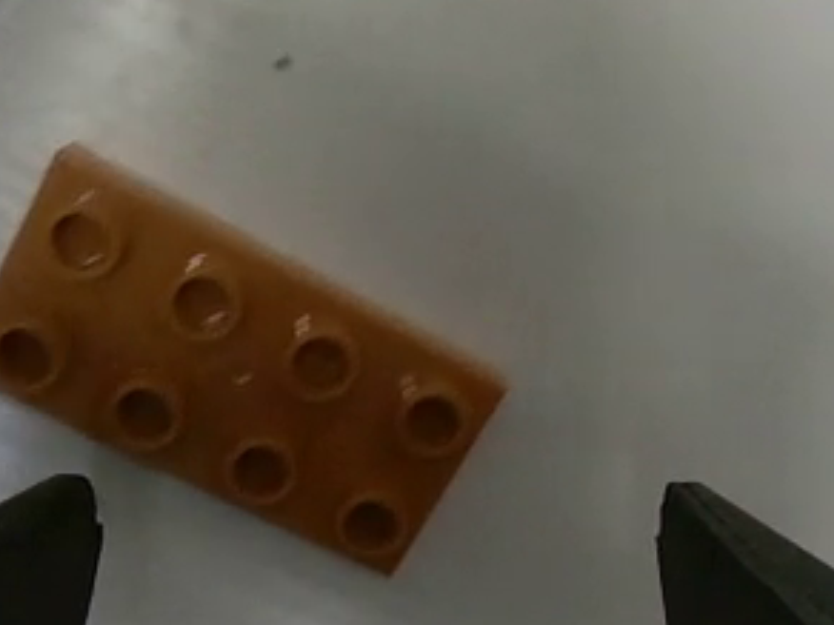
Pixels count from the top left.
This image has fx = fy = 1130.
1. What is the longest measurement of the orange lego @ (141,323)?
6.1 cm
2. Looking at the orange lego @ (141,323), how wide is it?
3.1 cm
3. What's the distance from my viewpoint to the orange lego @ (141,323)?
13.8 cm
